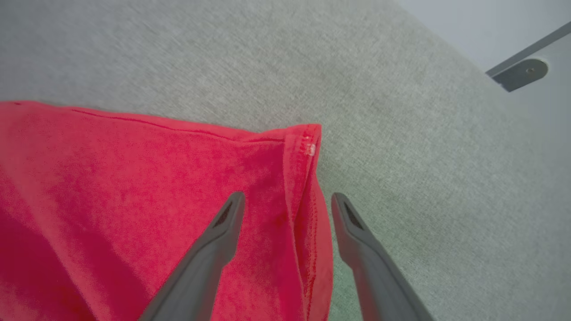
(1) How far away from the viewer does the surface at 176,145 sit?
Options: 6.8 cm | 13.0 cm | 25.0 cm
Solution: 13.0 cm
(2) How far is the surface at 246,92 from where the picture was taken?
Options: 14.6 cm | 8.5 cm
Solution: 14.6 cm
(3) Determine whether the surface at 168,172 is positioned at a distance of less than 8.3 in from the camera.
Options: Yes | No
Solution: Yes
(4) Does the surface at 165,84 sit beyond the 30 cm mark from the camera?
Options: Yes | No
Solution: No
